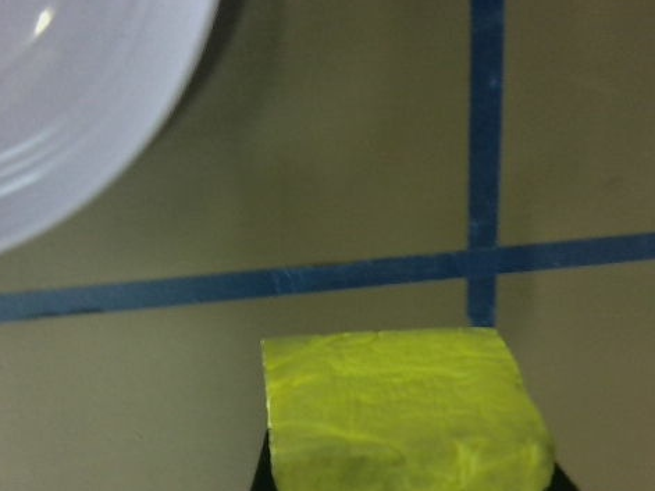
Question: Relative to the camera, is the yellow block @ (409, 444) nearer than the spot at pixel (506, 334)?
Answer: Yep.

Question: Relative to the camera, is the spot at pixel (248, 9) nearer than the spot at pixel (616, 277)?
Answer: Yep.

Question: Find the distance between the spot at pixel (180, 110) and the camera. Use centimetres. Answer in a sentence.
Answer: As far as I can tell, the spot at pixel (180, 110) is 18.3 cm from the camera.

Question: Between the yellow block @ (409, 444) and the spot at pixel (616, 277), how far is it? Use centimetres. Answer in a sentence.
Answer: The spot at pixel (616, 277) and the yellow block @ (409, 444) sit about 11.8 cm from each other.

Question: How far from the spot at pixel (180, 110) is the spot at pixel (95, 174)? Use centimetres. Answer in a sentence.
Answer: The direct distance between the spot at pixel (95, 174) and the spot at pixel (180, 110) works out to 3.2 cm.

